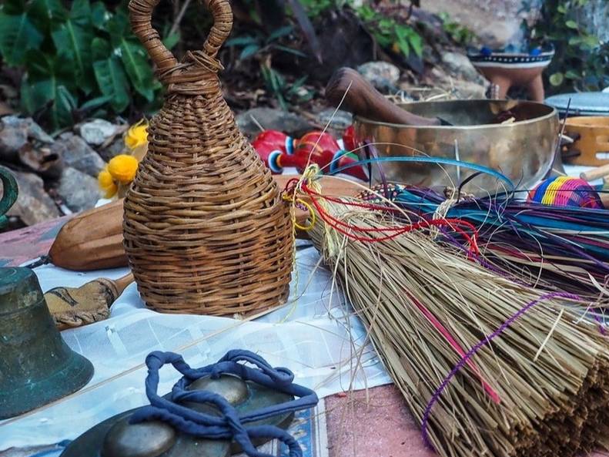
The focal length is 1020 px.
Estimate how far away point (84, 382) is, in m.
0.888
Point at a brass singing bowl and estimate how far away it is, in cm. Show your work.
Pixel: (466, 144)
Edges: (358, 144), (557, 141)
Apparent size = √((557 − 358)² + (144 − 141)²) = 199 px
Actual size ≈ 22.5 cm
Depth = focal length × actual size ÷ apparent size = 1020 × 22.5 ÷ 199 = 115.3 cm
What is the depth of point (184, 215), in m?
0.918
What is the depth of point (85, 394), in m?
0.871
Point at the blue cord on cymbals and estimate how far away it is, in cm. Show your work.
Pixel: (226, 410)
Edges: (146, 384), (314, 405)
Apparent size = √((314 − 146)² + (405 − 384)²) = 169 px
Actual size ≈ 13.1 cm
Depth = focal length × actual size ÷ apparent size = 1020 × 13.1 ÷ 169 = 79.1 cm
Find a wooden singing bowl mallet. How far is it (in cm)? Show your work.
Pixel: (370, 101)
Edges: (327, 84), (447, 126)
Apparent size = √((447 − 327)² + (126 − 84)²) = 127 px
Actual size ≈ 14.3 cm
Depth = focal length × actual size ÷ apparent size = 1020 × 14.3 ÷ 127 = 114.9 cm
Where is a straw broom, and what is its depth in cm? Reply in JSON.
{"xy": [506, 374], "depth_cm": 79.5}
